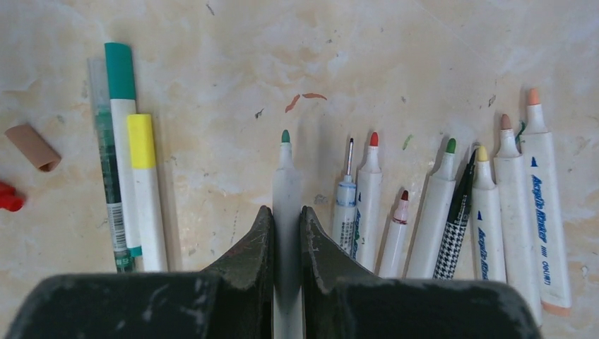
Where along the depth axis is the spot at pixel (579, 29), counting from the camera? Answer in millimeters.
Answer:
140 mm.
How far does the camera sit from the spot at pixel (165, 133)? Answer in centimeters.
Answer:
17.7 cm.
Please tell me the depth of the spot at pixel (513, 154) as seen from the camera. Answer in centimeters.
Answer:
14.4 cm.
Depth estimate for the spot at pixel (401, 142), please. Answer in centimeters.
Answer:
15.9 cm.
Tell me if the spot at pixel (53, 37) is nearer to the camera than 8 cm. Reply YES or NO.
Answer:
NO.
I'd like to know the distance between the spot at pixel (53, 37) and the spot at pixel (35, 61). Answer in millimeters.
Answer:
19 mm.
